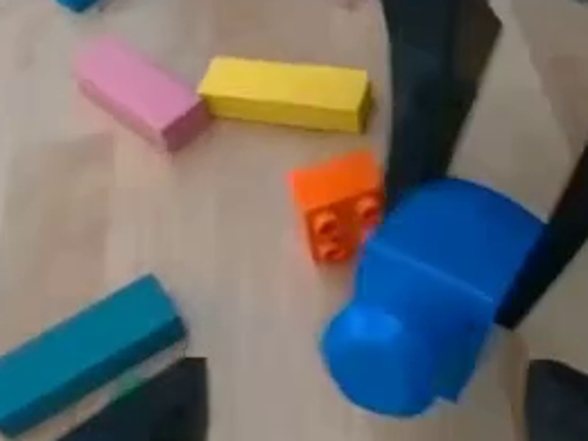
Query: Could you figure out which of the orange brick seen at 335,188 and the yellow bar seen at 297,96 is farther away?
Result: That would be the yellow bar.
